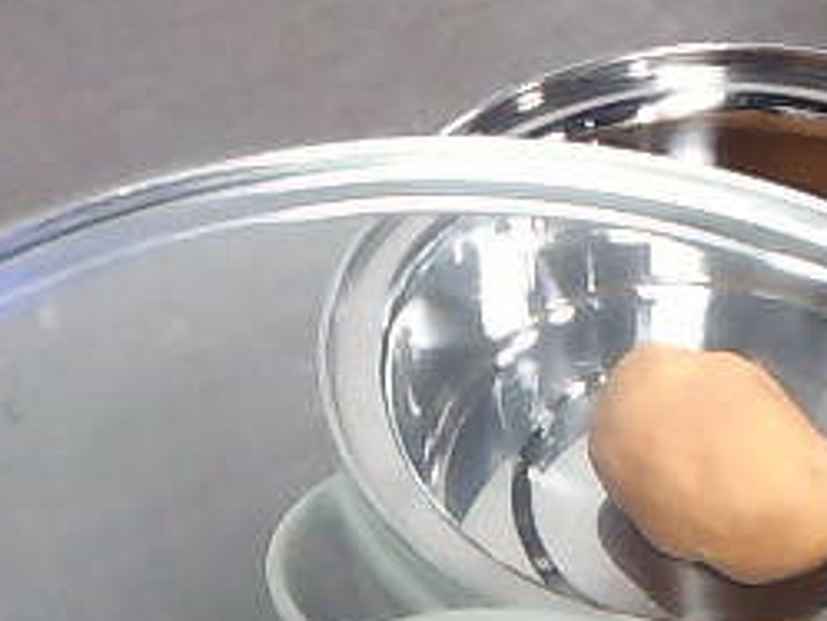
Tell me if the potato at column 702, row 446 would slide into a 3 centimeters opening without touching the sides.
nope
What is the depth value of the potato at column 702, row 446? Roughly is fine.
It's 45 centimeters away.
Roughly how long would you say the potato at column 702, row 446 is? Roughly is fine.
My estimate is 9 centimeters.
